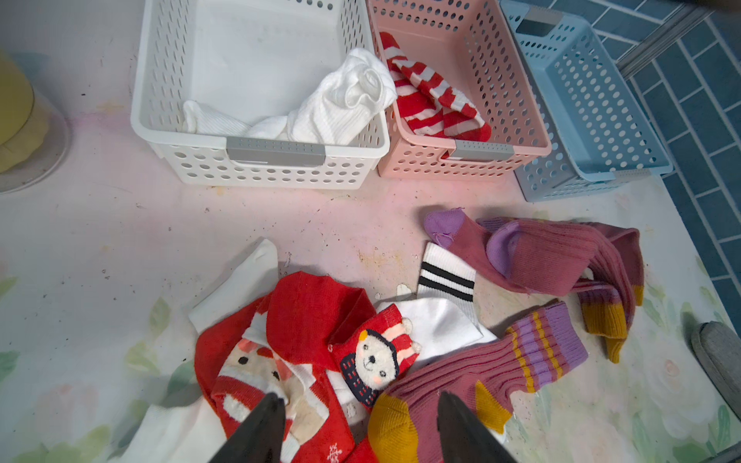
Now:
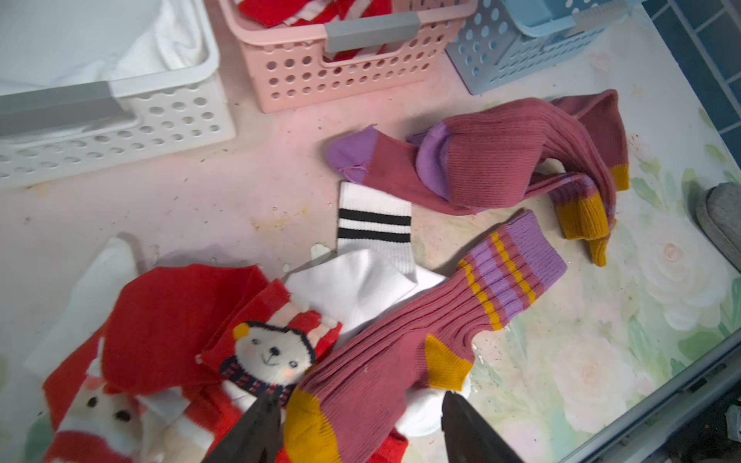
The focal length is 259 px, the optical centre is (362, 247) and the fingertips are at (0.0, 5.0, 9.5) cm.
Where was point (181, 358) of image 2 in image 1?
[317, 343]
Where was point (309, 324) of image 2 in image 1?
[403, 345]
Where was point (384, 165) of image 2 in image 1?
[466, 239]
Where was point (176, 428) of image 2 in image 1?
[305, 398]
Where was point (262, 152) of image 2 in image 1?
[374, 204]
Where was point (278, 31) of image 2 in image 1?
[426, 138]
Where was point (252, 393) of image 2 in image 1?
[350, 388]
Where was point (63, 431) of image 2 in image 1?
[224, 376]
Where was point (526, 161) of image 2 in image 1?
[578, 267]
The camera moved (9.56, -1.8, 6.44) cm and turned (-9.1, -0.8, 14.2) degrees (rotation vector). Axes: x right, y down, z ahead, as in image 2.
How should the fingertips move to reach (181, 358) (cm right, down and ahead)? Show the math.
Same point in image 1: (317, 343)
Lens distortion: small
Corrected for the turn = (317, 343) rotated by (9.1, 0.8, -14.2) degrees = (341, 306)
Disparity in x = 341 - 181 = 160 px
Pixels from centre = 341 - 362 = -21 px
Depth = (focal length · move right - pixels from centre · move ahead) / disparity = (259 · 9.56 - (-21) · 6.44) / 160 = (2476.04 - (-135.24)) / 160 = 2611.28 / 160 = 16.3 cm
Right of the camera ≈ -11.3 cm
Down from the camera ≈ 6.5 cm
From the fingertips = (right, down, depth) - fingertips = (-11.3, 6.5, 16.3) - (0.0, 5.0, 9.5) = (-11.3, 1.5, 6.8) cm
Between the fingers? no
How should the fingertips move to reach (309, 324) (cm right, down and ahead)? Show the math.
Same point in image 1: (403, 345)
Lens distortion: small
Corrected for the turn = (403, 345) rotated by (9.1, 0.8, -14.2) degrees = (422, 288)
Disparity in x = 422 - 309 = 113 px
Pixels from centre = 422 - 362 = 60 px
Depth = (focal length · move right - pixels from centre · move ahead) / disparity = (259 · 9.56 - 60 · 6.44) / 113 = (2476.04 - 386.4) / 113 = 2089.64 / 113 = 18.5 cm
Right of the camera ≈ -3.7 cm
Down from the camera ≈ 5.1 cm
From the fingertips = (right, down, depth) - fingertips = (-3.7, 5.1, 18.5) - (0.0, 5.0, 9.5) = (-3.7, 0.1, 9.0) cm
Between the fingers? no
